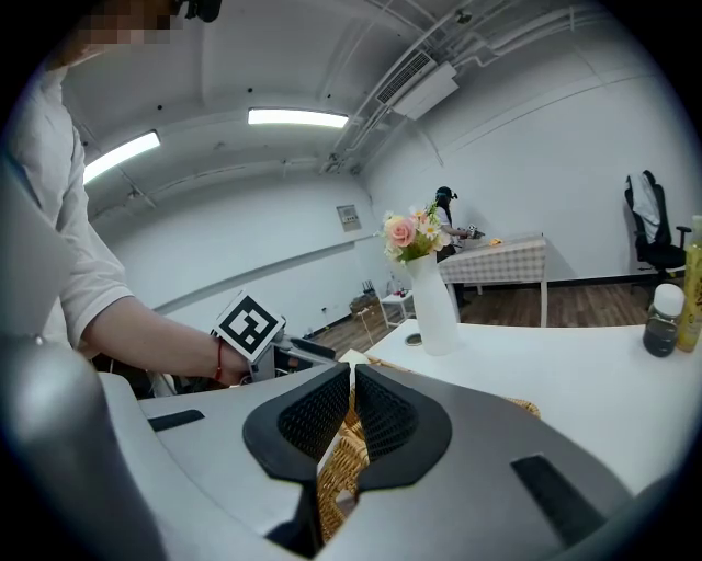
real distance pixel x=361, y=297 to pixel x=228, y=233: 2.65m.
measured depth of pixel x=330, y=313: 3.13m.
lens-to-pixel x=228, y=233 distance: 2.23m.
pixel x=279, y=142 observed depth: 2.07m.
